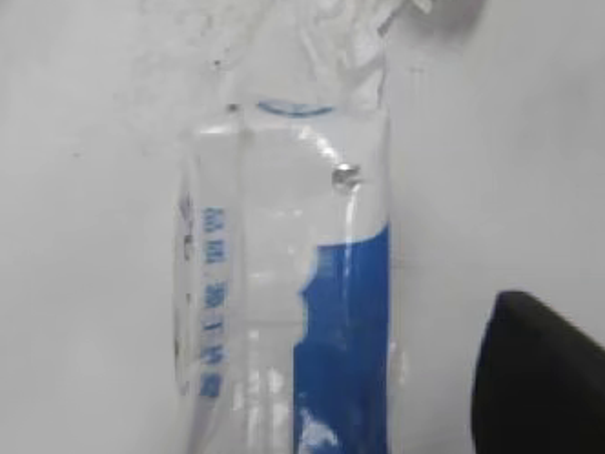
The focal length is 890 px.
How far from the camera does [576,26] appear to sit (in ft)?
0.86

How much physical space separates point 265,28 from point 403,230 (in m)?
0.07

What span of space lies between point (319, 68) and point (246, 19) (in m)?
0.03

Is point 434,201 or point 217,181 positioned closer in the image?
point 217,181

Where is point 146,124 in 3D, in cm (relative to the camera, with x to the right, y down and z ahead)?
(-4.4, -2.9, 25.0)

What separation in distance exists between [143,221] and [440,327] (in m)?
0.09

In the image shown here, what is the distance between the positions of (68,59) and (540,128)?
136mm

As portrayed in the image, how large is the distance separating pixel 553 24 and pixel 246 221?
148 millimetres

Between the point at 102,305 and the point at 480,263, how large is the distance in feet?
0.35

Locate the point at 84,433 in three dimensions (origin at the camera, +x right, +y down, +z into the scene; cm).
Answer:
(-5.9, 5.6, 24.3)

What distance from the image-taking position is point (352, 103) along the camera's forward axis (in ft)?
0.80

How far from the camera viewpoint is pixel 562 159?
0.847 feet

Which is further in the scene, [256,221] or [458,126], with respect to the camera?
[458,126]

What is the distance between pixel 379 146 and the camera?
6.05 inches

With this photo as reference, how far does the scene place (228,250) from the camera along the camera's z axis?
150 millimetres

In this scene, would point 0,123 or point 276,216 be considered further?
point 0,123

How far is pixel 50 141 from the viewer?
24.8cm

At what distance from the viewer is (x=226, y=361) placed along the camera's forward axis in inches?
5.88

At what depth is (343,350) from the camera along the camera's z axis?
14.9cm

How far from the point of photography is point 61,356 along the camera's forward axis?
244 millimetres

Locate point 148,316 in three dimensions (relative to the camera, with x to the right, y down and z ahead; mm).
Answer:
(-43, 25, 247)
